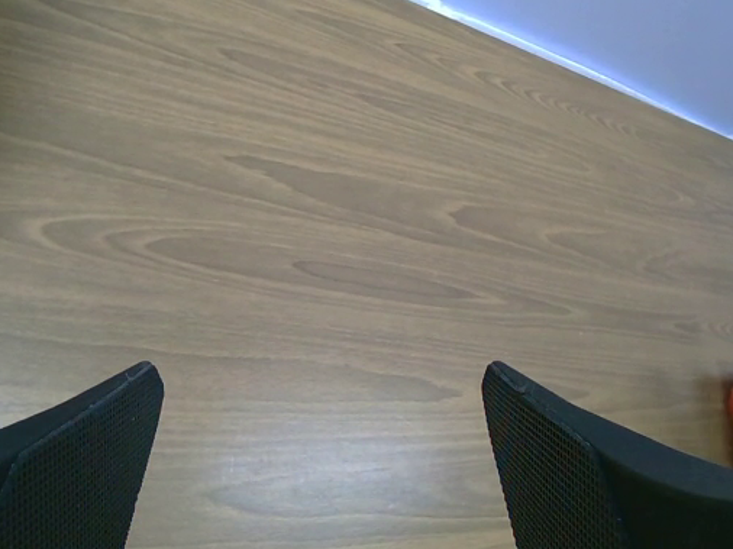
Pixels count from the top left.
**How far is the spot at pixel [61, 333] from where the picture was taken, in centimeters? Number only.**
29.6

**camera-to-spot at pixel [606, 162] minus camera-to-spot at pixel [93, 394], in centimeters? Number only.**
51.2

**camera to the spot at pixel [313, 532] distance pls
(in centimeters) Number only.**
31.9

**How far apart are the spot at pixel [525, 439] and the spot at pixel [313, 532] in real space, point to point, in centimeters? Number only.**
24.1

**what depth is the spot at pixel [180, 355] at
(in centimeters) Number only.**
32.2

